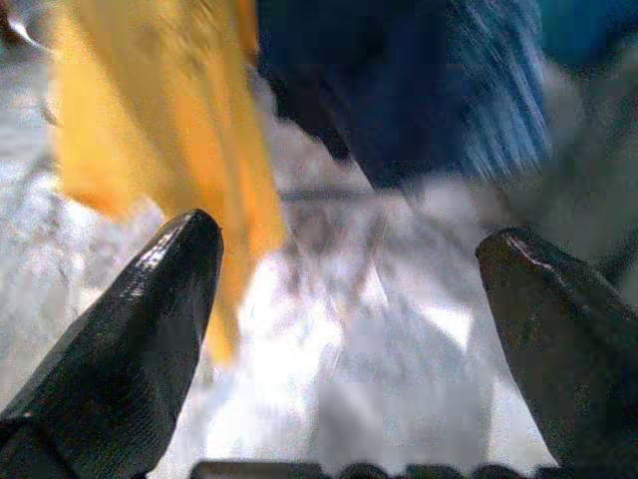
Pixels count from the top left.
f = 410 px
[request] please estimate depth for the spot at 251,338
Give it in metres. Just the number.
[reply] 0.846
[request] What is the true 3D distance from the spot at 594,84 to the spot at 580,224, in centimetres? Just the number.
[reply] 27.7
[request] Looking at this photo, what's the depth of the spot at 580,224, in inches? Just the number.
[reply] 32.5
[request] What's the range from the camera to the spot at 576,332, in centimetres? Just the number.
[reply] 6.6
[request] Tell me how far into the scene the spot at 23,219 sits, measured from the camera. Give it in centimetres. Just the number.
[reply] 110.2
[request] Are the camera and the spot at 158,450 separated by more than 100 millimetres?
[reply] no
